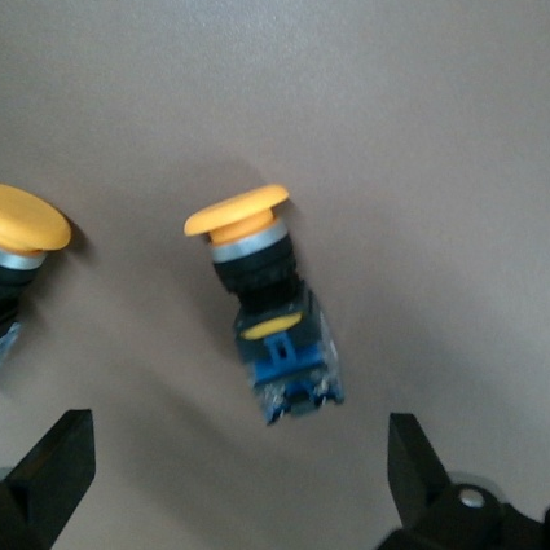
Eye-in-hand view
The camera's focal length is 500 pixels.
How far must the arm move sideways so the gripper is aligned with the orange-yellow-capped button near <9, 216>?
8.1 cm left.

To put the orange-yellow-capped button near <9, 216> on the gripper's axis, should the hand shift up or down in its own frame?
Go up.

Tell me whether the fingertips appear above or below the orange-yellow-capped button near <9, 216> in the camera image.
In the camera image, the fingertips are below the orange-yellow-capped button near <9, 216>.

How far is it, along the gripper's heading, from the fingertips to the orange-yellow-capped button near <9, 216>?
The orange-yellow-capped button near <9, 216>: 1.6 cm.

